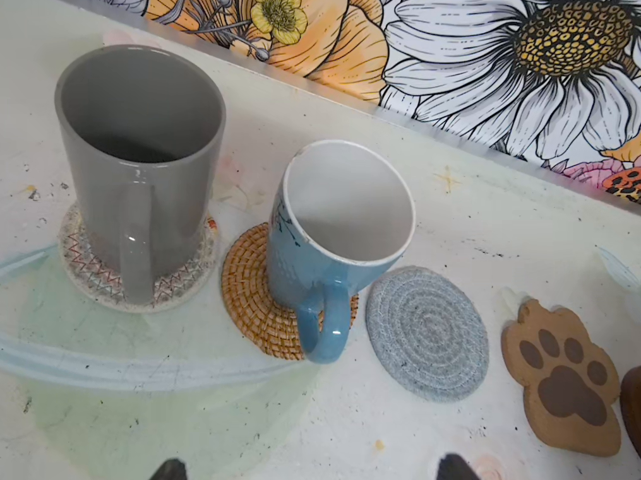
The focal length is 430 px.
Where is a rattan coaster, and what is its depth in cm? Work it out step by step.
Pixel: (264, 320)
Edge pixels: (238, 238), (274, 356)
Apparent span = √((274 − 238)² + (356 − 238)²) = 123 px
Real span ≈ 9.0 cm
Distance from the camera = focal length × real span ÷ apparent span = 430 × 9.0 ÷ 123 = 31.5 cm
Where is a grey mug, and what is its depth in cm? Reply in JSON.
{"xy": [138, 101], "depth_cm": 24.8}
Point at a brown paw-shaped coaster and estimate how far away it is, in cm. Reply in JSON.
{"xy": [564, 369], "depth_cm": 37.1}
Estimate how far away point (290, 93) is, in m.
0.44
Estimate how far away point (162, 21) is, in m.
0.46
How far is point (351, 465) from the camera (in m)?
0.28
